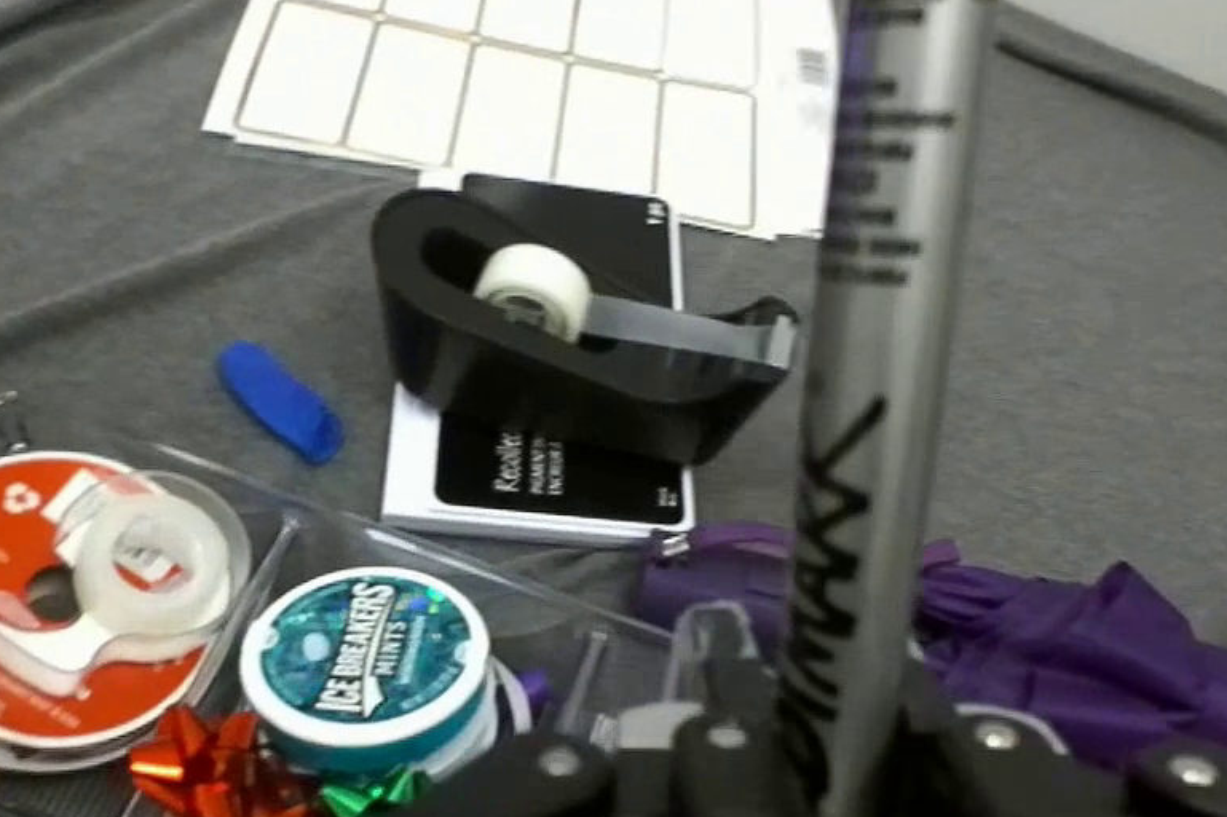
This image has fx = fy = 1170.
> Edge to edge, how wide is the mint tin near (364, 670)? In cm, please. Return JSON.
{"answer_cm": 7.6}
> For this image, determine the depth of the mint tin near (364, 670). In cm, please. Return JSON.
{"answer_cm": 36.4}
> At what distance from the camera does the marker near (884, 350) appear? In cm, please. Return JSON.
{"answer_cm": 11.9}
